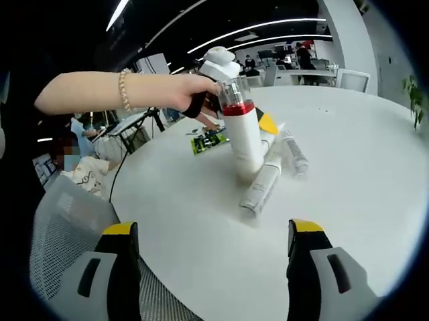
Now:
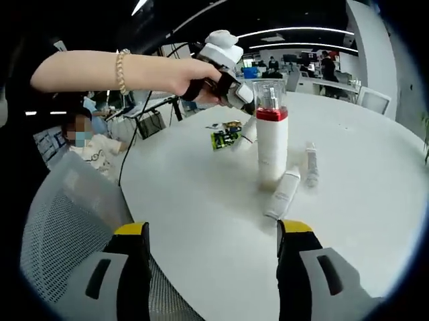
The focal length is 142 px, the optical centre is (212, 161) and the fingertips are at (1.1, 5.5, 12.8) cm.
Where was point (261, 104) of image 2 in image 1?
[226, 101]
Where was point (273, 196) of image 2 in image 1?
[250, 189]
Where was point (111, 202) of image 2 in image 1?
[104, 221]
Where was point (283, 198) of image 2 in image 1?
[259, 189]
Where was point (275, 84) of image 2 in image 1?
[236, 79]
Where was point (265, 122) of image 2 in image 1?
[232, 117]
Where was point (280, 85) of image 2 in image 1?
[242, 81]
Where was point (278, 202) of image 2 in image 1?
[255, 194]
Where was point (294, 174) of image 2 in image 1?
[273, 165]
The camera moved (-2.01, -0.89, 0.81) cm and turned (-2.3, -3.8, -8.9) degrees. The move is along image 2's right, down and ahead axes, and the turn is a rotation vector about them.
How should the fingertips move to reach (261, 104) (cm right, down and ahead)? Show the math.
Match in image 1: (226, 101)
Lens distortion: too large to triangulate
Depth ≈ 16.6 cm
Right of the camera ≈ 6.4 cm
Down from the camera ≈ -7.3 cm
From the fingertips = (right, down, depth) - fingertips = (6.4, -7.3, 16.6) - (1.1, 5.5, 12.8) = (5.3, -12.8, 3.8) cm
Between the fingers? no
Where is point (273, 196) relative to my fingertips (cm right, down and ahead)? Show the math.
Match in image 1: (250, 189)
Lens distortion: too large to triangulate
Depth ≈ 17.7 cm
Right of the camera ≈ 8.3 cm
Down from the camera ≈ 4.9 cm
From the fingertips = (right, down, depth) - fingertips = (8.3, 4.9, 17.7) - (1.1, 5.5, 12.8) = (7.2, -0.6, 4.9) cm
Between the fingers? no
